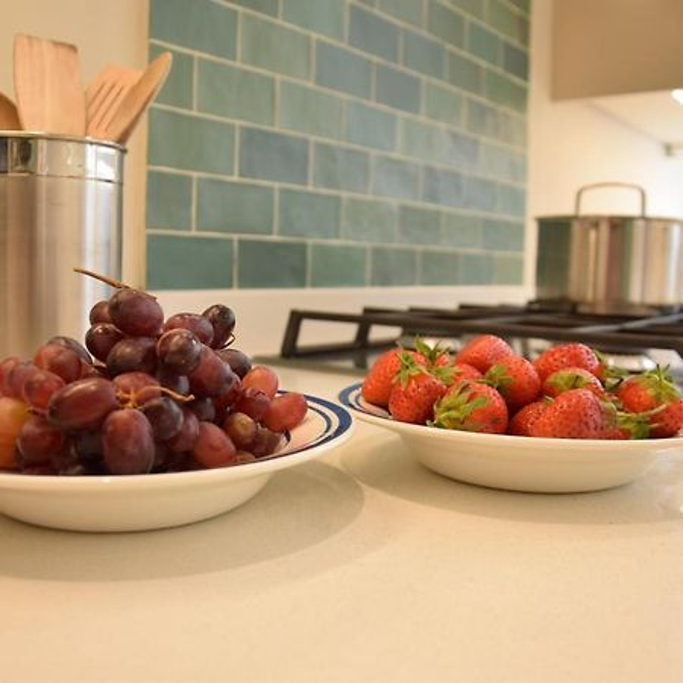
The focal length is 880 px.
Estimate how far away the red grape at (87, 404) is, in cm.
42.0
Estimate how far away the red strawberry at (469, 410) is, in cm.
55.8
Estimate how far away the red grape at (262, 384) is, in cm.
55.2
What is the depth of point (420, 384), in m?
0.583
